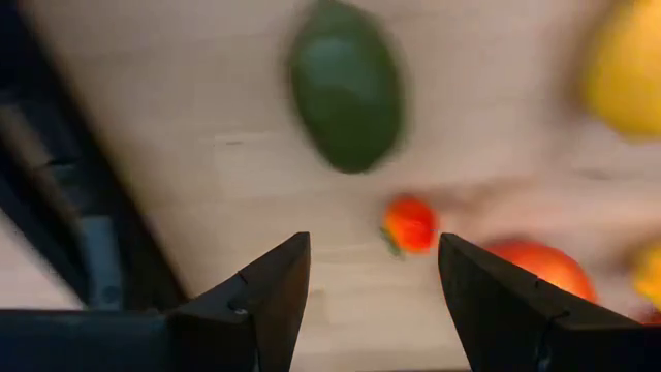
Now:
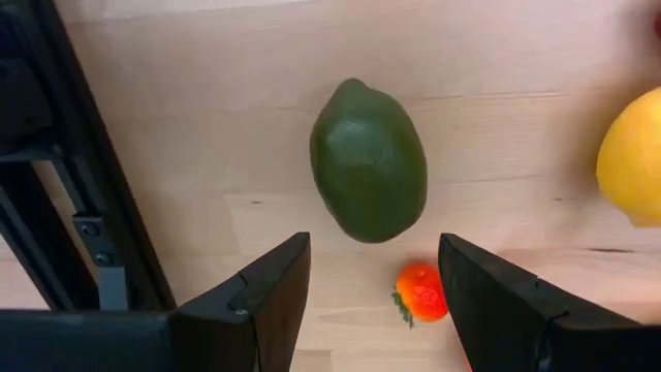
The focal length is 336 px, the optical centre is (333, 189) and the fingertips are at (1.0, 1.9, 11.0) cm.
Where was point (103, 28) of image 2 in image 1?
out of view
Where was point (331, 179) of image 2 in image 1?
[310, 108]
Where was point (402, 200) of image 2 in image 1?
[385, 123]
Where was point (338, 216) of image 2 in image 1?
[321, 148]
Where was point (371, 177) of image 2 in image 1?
[352, 102]
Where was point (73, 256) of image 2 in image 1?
[57, 210]
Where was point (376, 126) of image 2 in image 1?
[355, 50]
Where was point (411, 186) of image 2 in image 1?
[391, 109]
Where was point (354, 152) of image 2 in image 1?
[333, 76]
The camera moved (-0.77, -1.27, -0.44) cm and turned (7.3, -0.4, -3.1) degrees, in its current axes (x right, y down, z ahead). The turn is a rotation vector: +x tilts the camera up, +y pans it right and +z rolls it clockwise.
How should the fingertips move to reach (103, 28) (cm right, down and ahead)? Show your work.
In image 1: out of view, so can't triangulate
Depth by eye ≈ 16.6 cm
Right of the camera ≈ -11.5 cm
Down from the camera ≈ -8.1 cm
From the fingertips = (right, down, depth) - fingertips = (-11.5, -8.1, 16.6) - (1.0, 1.9, 11.0) = (-12.5, -10.0, 5.6) cm
Between the fingers? no
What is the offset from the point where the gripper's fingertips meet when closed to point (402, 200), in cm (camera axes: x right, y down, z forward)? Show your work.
In image 1: (385, 123)
Lens distortion: small
Corrected for the turn = (385, 123) rotated by (-7.3, 0.4, 3.1) degrees = (389, 169)
Parallax in y = 169 - 200 = -31 px
Pixels from centre = 169 - 189 = -20 px
Depth = (focal length * move down - pixels from centre * move ahead) / parallax = (336 * (-1.27) - (-20) * (-0.44)) / (-31) = (-426.72 - 8.8) / (-31) = -435.52 / (-31) = 14.0 cm
Right of the camera = (x - centre x) * depth / focal length = (402 - 333) * 14.0 / 336 = 2.9 cm
Down from the camera = (y - centre y) * depth / focal length = (200 - 189) * 14.0 / 336 = 0.5 cm
From the fingertips = (right, down, depth) - fingertips = (2.9, 0.5, 14.0) - (1.0, 1.9, 11.0) = (1.9, -1.4, 3.0) cm
Between the fingers? no
